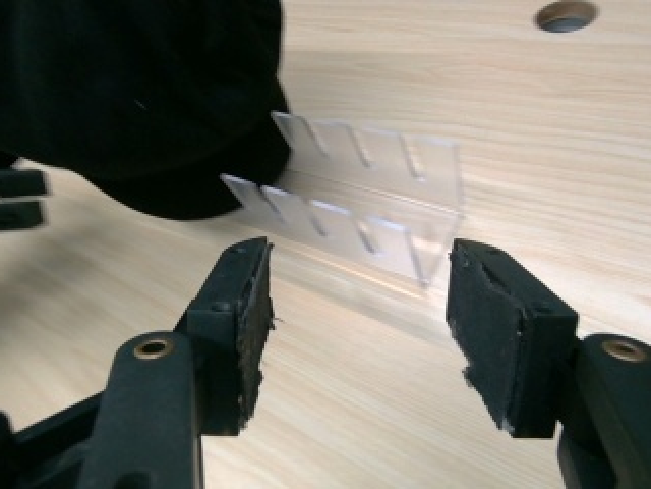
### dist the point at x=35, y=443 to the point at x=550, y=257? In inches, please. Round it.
Approx. 11 inches.

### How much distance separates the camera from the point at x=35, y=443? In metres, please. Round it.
Approx. 0.06 metres.

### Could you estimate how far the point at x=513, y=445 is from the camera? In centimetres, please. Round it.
Approx. 23 centimetres.

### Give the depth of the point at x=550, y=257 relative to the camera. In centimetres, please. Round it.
Approx. 27 centimetres.

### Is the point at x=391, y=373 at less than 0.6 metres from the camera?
Yes.

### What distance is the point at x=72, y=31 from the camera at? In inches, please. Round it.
Approx. 8 inches.

